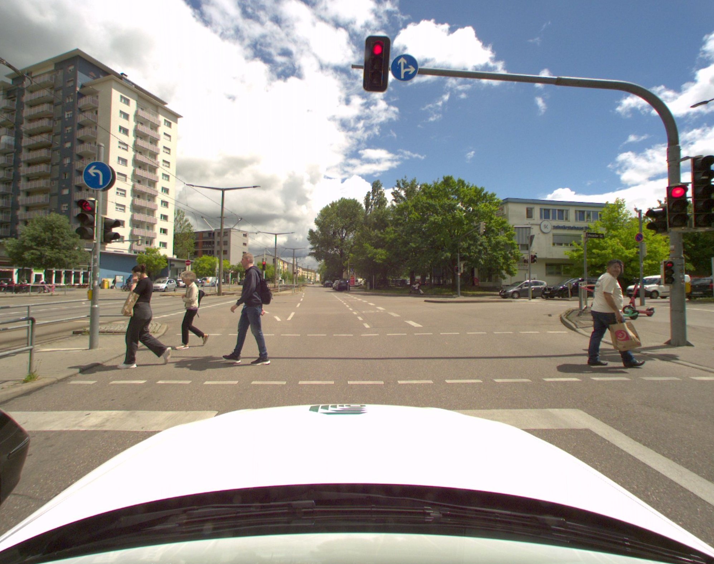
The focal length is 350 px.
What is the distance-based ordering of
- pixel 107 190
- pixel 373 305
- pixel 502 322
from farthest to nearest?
pixel 373 305, pixel 502 322, pixel 107 190

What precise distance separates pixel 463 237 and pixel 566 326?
78.7ft

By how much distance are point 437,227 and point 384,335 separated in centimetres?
3293

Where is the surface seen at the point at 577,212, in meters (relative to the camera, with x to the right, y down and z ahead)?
(25.81, -8.09, 42.43)

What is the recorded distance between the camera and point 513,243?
3453 cm

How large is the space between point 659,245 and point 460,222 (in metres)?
19.3

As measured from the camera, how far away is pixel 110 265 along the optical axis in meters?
53.5

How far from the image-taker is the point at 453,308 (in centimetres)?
1680

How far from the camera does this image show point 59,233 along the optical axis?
38429mm

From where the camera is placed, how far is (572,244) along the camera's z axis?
1669 inches

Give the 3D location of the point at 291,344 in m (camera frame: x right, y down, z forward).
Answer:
(-1.48, 1.39, 7.79)

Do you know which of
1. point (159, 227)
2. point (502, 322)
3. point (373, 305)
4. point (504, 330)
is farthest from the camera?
point (159, 227)

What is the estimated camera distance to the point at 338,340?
27.0 ft

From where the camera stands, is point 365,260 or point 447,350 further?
point 365,260

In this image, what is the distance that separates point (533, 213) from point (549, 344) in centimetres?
3972

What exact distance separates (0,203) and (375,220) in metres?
71.2

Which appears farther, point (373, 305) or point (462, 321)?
point (373, 305)

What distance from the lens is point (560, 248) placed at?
41902 mm

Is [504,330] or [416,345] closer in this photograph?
[416,345]

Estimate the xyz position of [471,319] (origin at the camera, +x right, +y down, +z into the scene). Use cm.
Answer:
(391, 126, 1225)

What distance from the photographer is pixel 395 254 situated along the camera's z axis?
4297 centimetres

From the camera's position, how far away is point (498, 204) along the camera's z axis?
3570cm

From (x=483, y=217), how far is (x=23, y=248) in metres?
49.5
